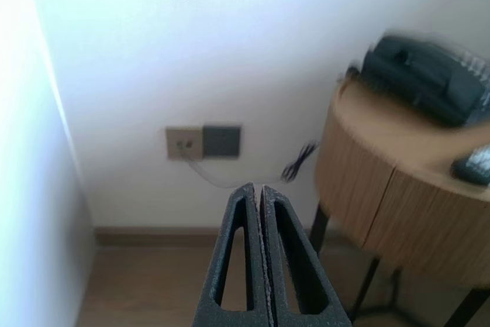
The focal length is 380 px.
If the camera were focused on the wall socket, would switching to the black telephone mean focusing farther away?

No.

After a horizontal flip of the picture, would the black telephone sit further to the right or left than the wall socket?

Left.

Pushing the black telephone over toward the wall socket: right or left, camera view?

Left.

